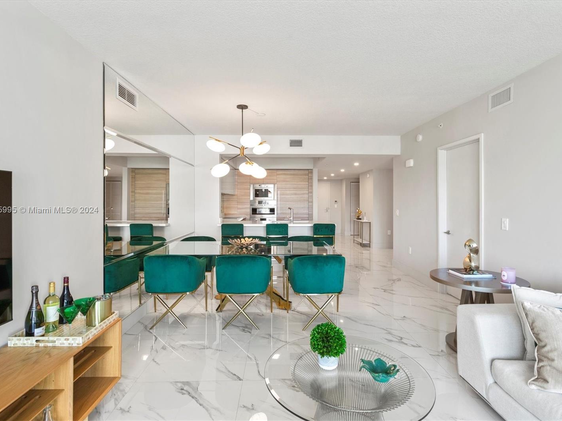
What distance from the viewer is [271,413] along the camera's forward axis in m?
1.99

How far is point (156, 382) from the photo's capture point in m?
2.34

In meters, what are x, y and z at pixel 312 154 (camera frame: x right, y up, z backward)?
(0.65, 1.15, -6.20)

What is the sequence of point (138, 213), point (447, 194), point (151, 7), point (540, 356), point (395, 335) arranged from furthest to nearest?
point (447, 194)
point (138, 213)
point (395, 335)
point (151, 7)
point (540, 356)

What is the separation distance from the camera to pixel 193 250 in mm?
3791

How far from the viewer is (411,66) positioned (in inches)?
115

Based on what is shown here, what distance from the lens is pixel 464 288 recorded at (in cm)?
251

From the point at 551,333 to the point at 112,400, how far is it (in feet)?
9.16

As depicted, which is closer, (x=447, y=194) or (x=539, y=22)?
(x=539, y=22)

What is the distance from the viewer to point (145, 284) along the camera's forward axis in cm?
324

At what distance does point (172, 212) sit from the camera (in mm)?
4973

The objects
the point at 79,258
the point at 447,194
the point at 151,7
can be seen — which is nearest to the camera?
the point at 151,7

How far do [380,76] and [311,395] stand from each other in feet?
9.80

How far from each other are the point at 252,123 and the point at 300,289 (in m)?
3.04

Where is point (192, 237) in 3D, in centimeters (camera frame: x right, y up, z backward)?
(-146, -45, -506)

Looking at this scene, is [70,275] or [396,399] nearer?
[396,399]

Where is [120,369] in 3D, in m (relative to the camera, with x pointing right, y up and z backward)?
(-1.11, -1.10, -2.12)

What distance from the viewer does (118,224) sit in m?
3.22

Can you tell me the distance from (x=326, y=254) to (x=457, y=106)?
2791 mm

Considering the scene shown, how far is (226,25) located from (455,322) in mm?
3776

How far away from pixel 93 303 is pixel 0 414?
63 centimetres

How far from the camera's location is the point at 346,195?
12.2 m

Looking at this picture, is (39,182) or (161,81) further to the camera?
(161,81)
